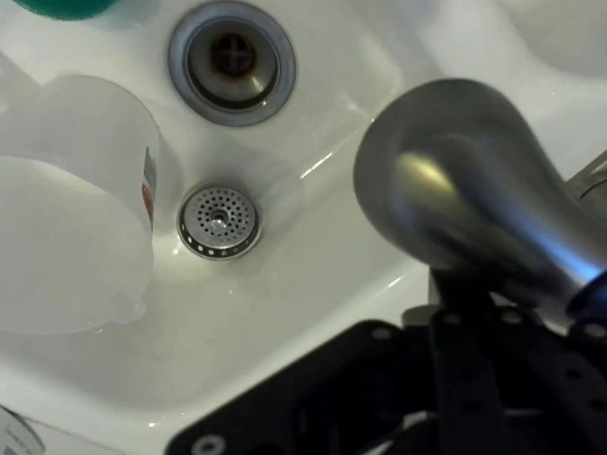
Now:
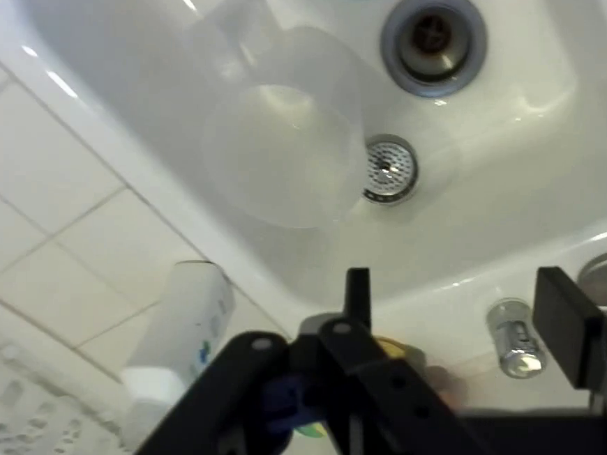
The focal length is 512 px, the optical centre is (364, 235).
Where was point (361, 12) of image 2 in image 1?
[134, 43]
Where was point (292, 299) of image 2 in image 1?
[119, 412]
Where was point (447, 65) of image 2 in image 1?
[258, 86]
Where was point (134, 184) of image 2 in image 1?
out of view
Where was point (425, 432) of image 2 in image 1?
on the gripper
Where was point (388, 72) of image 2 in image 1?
[189, 107]
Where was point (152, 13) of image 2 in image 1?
out of view
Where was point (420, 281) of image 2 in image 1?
[277, 344]
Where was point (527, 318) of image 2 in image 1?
hidden
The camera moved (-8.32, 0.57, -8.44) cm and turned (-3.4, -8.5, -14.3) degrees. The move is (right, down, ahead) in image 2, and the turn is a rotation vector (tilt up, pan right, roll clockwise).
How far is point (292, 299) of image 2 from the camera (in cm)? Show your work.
In image 1: (119, 412)
Lens distortion: small
Without the rotation = (119, 412) rotated by (3.4, 8.5, 14.3) degrees = (180, 318)
Shift in x = 180 - 292 = -112 px
Pixels from centre = 180 - 364 = -184 px
Depth = (focal length * move right - pixels from centre * move ahead) / shift = (512 * (-8.32) - (-184) * (-8.44)) / (-112) = (-4259.84 - 1552.96) / (-112) = -5812.8 / (-112) = 51.9 cm
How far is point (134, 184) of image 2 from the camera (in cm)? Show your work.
In image 1: out of view, so can't triangulate
Estimated depth ≈ 44.1 cm
